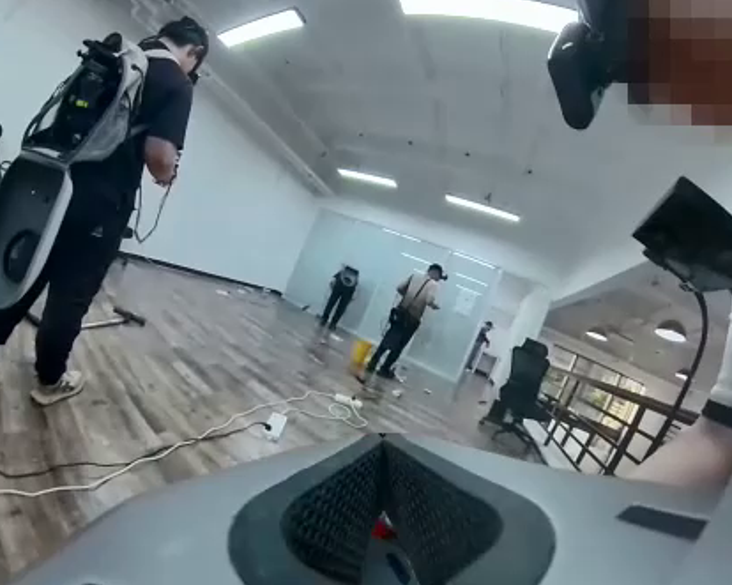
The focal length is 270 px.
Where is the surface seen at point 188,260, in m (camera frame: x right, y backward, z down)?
(-2.987, -4.079, -0.554)

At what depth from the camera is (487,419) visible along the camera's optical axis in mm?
2809

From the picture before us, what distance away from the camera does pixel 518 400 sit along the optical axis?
254.8cm

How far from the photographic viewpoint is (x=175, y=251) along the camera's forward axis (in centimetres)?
382.5

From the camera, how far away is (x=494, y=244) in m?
4.84

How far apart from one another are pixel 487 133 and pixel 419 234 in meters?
2.36

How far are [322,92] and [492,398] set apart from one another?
6.11 meters

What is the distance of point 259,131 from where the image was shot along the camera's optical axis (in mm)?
4285

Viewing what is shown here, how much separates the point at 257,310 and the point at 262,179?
263.0 cm

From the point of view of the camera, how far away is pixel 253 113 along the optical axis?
3.61 metres

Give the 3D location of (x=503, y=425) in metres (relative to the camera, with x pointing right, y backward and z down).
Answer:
(1.573, -2.670, 1.527)

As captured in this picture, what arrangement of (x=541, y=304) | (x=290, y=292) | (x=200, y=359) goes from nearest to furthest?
(x=200, y=359)
(x=541, y=304)
(x=290, y=292)

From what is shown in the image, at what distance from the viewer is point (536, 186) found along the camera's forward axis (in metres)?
3.84

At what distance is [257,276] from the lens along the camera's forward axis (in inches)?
220.92

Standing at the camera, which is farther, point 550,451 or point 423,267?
point 423,267

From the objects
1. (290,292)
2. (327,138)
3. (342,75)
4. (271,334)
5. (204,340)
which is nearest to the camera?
(204,340)

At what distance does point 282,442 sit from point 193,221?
405.2cm

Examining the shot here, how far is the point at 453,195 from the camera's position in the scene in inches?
160.34

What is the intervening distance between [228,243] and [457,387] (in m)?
4.84

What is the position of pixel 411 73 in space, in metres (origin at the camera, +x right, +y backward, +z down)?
(0.561, -2.966, -2.901)

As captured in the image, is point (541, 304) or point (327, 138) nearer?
point (541, 304)

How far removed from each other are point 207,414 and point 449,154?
4853 mm
